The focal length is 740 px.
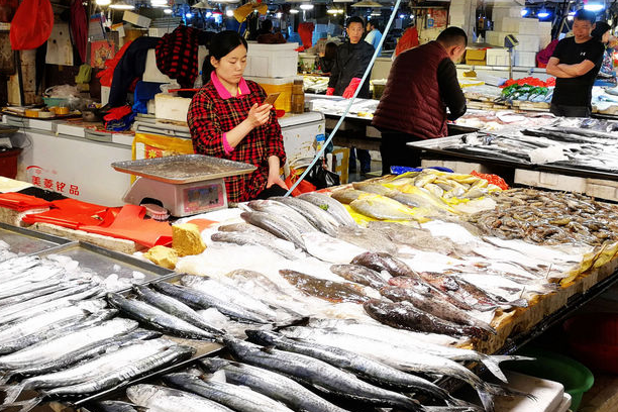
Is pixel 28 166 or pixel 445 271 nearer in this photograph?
pixel 445 271

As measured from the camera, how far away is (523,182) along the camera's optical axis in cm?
590

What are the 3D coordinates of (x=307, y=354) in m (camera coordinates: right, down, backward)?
(-0.01, 0.44, -2.23)

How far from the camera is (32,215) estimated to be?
3.70 m

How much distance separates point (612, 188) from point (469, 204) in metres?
1.44

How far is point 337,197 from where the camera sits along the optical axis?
178 inches

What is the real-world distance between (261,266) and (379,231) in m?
0.89

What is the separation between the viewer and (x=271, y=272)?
10.1 feet

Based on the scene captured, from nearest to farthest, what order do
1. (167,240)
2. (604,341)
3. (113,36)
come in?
1. (167,240)
2. (604,341)
3. (113,36)

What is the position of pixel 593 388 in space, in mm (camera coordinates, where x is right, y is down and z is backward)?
(1347, 866, -3769)

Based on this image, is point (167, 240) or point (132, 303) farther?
point (167, 240)

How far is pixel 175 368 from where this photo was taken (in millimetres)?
2137

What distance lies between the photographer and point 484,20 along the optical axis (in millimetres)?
20635

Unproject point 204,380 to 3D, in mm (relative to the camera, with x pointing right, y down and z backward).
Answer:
(-291, 481, -2062)

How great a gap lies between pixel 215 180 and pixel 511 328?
2.02m

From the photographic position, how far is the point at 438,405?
2141 millimetres

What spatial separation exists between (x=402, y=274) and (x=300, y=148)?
5252 mm

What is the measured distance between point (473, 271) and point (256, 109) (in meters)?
2.21

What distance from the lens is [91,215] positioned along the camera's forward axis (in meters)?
3.80

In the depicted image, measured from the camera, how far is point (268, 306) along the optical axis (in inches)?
103

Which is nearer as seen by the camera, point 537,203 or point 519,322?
point 519,322

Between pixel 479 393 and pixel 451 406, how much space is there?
0.12 m

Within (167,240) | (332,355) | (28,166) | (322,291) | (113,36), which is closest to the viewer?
(332,355)
